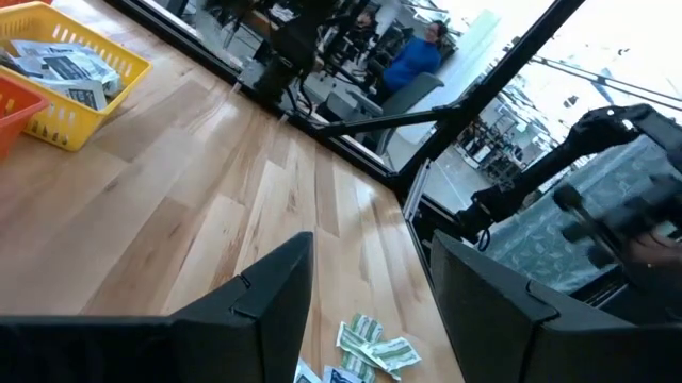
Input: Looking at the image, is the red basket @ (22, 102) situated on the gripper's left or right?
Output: Left.
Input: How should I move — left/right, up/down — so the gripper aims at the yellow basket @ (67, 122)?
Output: Left by 24.3 cm, up by 1.4 cm.
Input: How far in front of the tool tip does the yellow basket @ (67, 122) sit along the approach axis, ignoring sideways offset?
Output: 19.3 cm.
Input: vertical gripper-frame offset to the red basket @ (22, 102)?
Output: Up by 3.3 cm.
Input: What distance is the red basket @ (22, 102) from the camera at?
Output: 25.2 cm.
